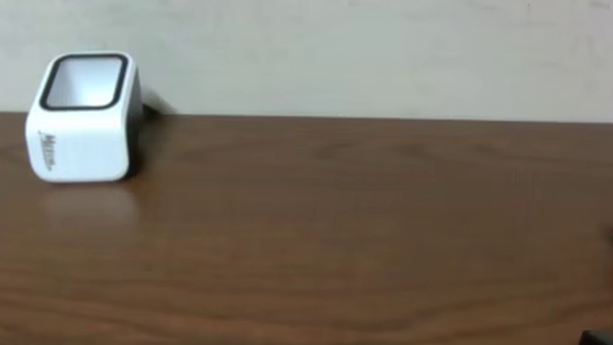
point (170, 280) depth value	36.6 cm
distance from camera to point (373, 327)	33.0 cm
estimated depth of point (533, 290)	36.3 cm
